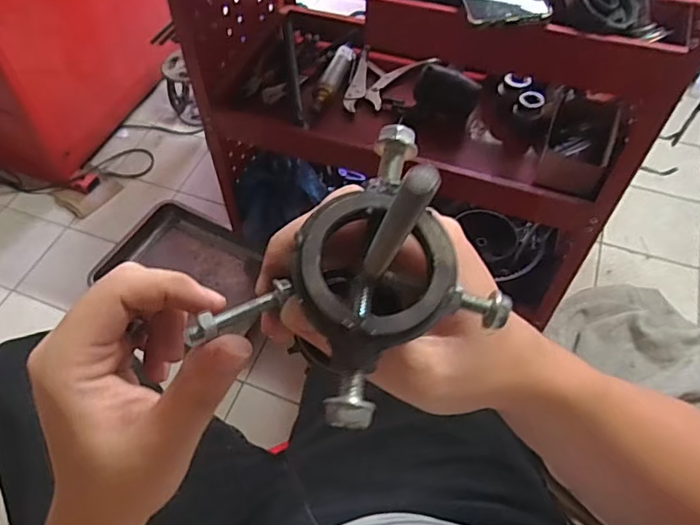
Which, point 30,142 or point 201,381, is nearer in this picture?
point 201,381

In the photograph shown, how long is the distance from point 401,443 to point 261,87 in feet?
2.403

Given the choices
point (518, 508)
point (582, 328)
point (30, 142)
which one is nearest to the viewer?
point (518, 508)

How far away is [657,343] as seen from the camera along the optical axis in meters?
1.025

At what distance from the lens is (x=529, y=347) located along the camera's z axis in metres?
0.227

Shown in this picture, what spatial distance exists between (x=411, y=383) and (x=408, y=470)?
28.1 centimetres

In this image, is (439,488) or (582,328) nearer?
(439,488)

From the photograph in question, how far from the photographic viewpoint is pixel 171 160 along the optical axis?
1345 millimetres

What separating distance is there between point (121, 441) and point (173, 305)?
54 millimetres

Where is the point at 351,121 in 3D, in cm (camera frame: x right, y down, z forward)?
(-0.3, -24.5, 94.5)

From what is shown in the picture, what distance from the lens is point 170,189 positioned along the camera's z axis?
4.280ft

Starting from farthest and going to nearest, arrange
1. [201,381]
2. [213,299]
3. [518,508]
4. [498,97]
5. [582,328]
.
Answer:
1. [582,328]
2. [498,97]
3. [518,508]
4. [213,299]
5. [201,381]

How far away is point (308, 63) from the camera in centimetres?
101.4

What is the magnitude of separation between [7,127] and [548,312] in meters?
1.231

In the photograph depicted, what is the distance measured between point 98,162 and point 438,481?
1.236 metres

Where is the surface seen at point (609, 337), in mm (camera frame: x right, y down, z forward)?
(469, 138, 1038)

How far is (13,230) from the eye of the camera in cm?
122.4

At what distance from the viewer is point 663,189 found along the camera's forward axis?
1288 mm

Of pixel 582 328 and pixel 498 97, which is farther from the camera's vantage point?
pixel 582 328

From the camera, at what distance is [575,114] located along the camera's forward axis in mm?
856

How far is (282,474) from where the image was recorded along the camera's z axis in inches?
17.84

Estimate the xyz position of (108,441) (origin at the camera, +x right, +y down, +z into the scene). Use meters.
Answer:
(-0.091, 0.067, 0.194)

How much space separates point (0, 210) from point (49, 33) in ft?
1.578
